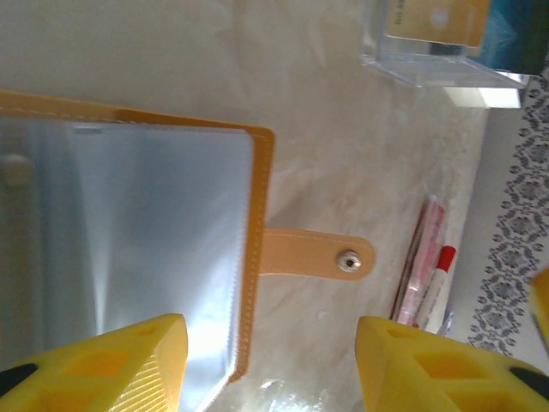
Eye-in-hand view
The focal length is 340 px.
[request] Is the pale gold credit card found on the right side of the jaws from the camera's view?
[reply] Yep.
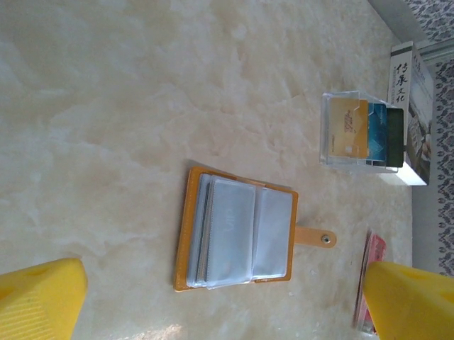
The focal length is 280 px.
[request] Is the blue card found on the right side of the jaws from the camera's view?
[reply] Yep.
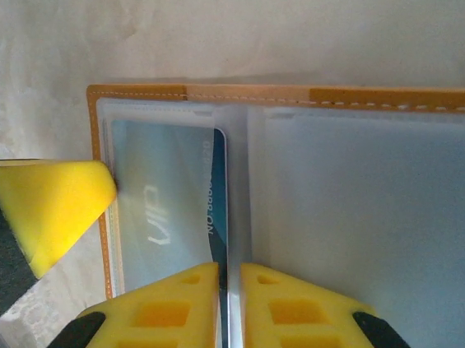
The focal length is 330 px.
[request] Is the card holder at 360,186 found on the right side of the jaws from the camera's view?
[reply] Yep.
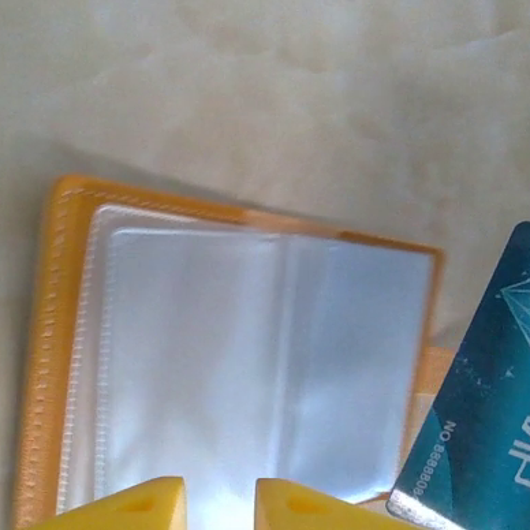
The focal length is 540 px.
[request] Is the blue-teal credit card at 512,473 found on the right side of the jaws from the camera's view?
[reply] Yep.
